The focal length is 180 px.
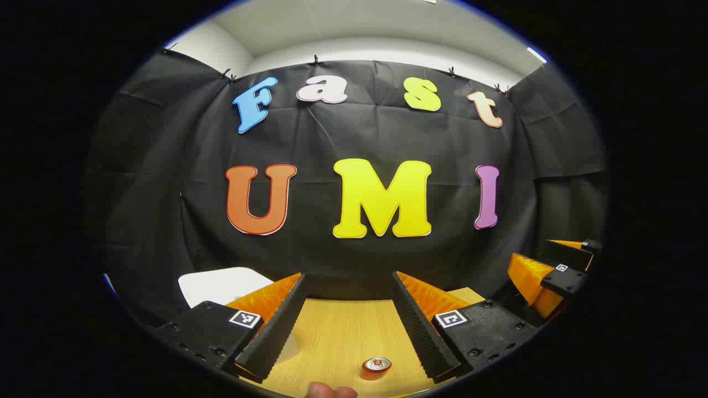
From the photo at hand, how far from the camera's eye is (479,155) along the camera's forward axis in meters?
0.559

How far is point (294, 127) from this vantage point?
0.599 meters

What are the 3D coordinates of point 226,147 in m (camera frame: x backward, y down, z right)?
(-0.582, -0.275, -0.548)

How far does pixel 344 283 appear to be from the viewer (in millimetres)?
578

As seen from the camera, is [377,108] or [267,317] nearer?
[267,317]

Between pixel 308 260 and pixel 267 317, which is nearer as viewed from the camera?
pixel 267 317

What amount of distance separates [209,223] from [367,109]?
82.4 centimetres

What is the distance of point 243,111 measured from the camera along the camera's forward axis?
1.943 ft

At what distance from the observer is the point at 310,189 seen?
575 mm

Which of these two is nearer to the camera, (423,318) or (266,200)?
(423,318)

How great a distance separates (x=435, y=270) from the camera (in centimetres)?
56.8

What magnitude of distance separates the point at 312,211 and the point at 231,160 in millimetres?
433

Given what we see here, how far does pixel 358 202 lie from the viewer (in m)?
0.564

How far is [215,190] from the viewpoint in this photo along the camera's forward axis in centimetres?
56.2

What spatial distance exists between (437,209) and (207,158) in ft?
3.183

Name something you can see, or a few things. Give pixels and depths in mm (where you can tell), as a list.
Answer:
- pop can (377, 366)
- bench (343, 331): 424 mm
- garbage bin (222, 284)

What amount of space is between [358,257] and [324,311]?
11.11 inches

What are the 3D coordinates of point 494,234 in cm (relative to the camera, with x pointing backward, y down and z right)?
(-54.9, 14.4, 57.9)
